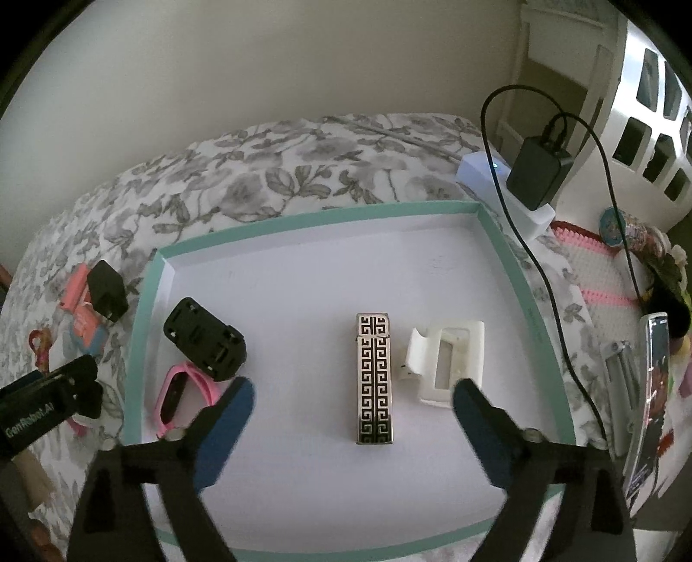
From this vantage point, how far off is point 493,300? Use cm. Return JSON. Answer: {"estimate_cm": 18.4}
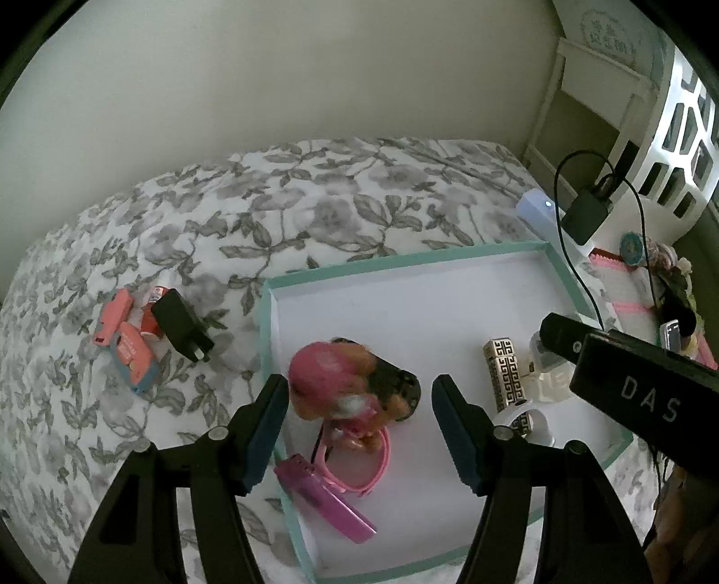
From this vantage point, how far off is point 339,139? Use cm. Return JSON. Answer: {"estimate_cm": 37.8}
